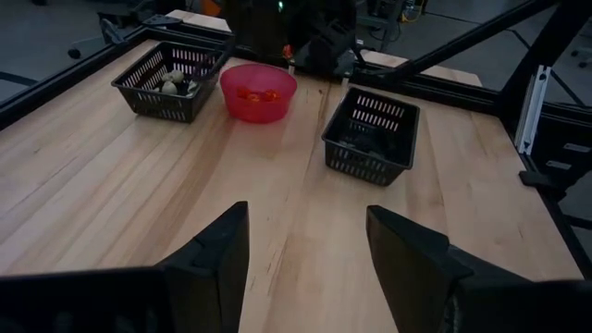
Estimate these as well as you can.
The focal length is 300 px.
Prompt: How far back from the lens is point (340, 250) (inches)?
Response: 12.6

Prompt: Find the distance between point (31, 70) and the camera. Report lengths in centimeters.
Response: 201.4

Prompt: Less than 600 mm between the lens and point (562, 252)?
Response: yes

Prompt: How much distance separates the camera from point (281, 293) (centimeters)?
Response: 27.9

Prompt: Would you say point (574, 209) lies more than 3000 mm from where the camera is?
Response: no

